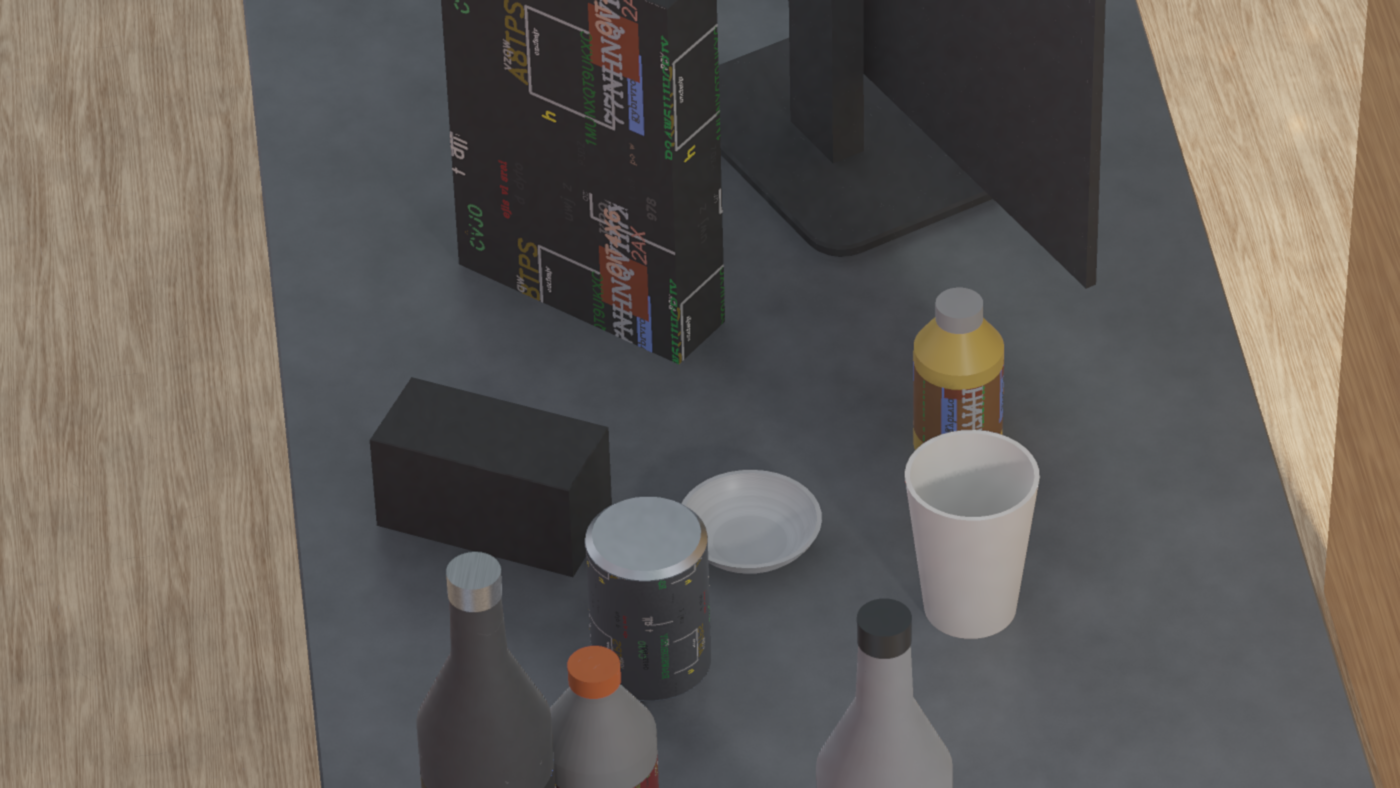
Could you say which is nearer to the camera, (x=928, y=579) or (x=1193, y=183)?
(x=928, y=579)

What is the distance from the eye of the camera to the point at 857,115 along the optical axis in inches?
144.72

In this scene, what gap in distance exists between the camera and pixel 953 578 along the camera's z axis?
3.314m

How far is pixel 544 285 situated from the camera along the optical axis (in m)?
3.590

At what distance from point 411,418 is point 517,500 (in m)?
0.090

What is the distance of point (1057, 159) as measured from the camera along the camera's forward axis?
11.333 feet

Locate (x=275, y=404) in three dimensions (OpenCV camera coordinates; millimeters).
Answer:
(-370, 9, 4714)

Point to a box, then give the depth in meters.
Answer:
[490,475], 3.371 meters

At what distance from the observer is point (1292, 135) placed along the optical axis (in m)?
4.962

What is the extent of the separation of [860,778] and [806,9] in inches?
31.85

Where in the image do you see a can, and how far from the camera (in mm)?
(651,594), 3253 mm

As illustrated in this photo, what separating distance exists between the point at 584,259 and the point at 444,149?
0.220 m

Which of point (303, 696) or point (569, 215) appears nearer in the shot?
point (569, 215)

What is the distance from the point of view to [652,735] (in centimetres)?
311.6

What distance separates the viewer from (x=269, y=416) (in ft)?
15.428

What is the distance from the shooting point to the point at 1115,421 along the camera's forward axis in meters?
3.502

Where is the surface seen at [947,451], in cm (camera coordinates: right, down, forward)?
(15.3, 3.5, 333.4)

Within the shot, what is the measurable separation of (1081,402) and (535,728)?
622mm

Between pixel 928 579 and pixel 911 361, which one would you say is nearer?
pixel 928 579
